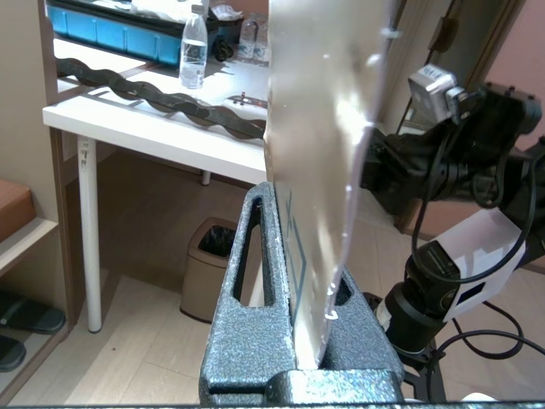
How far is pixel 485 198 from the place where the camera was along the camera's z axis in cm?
40.8

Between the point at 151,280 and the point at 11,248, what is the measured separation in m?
0.595

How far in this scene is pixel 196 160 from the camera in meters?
0.691

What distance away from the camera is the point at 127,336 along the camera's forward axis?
3.543ft

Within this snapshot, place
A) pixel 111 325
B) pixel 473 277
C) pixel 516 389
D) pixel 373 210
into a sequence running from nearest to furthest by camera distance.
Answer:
pixel 473 277 → pixel 111 325 → pixel 516 389 → pixel 373 210

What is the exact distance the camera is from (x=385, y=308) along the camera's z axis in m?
0.543

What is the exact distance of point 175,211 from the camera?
5.482 ft

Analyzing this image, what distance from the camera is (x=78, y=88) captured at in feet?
2.542

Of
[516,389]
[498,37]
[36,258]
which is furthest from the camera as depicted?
[498,37]

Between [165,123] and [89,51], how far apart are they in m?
0.474

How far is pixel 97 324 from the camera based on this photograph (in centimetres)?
103.8

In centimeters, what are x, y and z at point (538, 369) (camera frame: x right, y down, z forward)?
(105.3, 65.6, 152.1)

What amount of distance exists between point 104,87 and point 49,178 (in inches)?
9.32

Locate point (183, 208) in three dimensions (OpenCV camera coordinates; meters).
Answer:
(-0.423, 0.022, 1.705)

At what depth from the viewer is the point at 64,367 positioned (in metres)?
0.946

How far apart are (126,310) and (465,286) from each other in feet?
3.341

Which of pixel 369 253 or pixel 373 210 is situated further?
pixel 373 210

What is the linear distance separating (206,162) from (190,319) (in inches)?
27.88

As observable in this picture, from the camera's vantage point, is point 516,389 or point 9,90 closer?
point 9,90

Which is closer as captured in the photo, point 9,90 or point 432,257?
point 432,257

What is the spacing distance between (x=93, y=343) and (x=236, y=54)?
1131 mm

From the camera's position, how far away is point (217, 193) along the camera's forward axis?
1900mm

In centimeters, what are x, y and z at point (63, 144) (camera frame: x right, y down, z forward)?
(-45.8, -13.3, 77.1)
